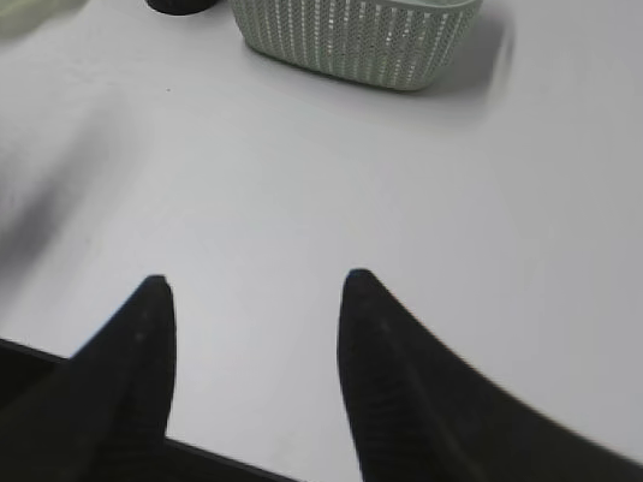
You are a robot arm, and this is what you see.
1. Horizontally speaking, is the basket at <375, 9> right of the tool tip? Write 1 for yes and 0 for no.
1
